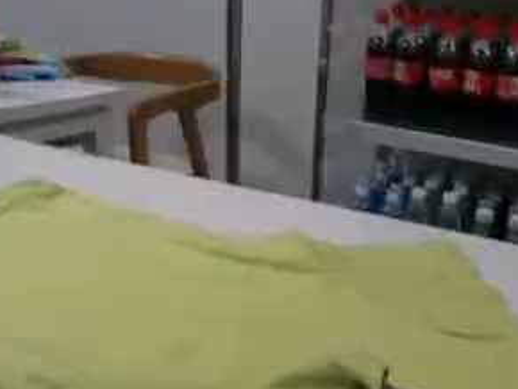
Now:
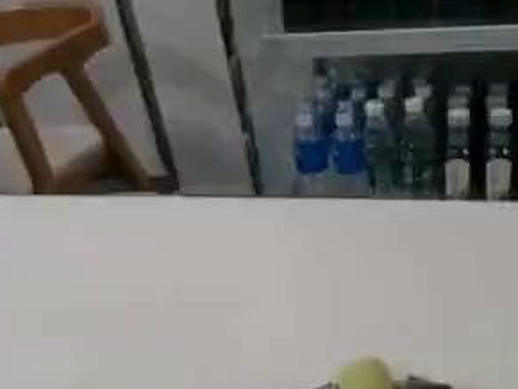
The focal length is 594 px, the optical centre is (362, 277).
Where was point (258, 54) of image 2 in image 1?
[338, 132]
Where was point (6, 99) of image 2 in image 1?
[134, 121]
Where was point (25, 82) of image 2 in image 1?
[151, 113]
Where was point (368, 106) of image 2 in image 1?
[414, 191]
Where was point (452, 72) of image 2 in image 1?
[487, 183]
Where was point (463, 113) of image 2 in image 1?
[489, 213]
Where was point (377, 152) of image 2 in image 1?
hidden
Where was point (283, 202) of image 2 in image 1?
[351, 211]
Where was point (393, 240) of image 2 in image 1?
[413, 240]
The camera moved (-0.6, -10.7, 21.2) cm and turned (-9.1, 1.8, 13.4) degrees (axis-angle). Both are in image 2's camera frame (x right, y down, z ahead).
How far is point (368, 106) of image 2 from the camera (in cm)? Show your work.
In image 1: (414, 191)
Lens distortion: small
Corrected for the turn = (414, 191) rotated by (9.1, -1.8, -13.4) degrees = (364, 85)
Disparity in y = 85 - 106 = -21 px
Pixels from centre = 85 - 277 = -192 px
Depth = (focal length · move down - pixels from centre · move ahead) / disparity = (594 · (-10.7) - (-192) · 21.2) / (-21) = (-6355.8 - (-4070.4)) / (-21) = -2285.4 / (-21) = 108.8 cm
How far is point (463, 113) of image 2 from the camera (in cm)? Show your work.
In image 1: (489, 213)
Lens distortion: small
Corrected for the turn = (489, 213) rotated by (9.1, -1.8, -13.4) degrees = (444, 90)
Disparity in y = 90 - 113 = -23 px
Pixels from centre = 90 - 277 = -187 px
Depth = (focal length · move down - pixels from centre · move ahead) / disparity = (594 · (-10.7) - (-187) · 21.2) / (-23) = (-6355.8 - (-3964.4)) / (-23) = -2391.4 / (-23) = 104.0 cm
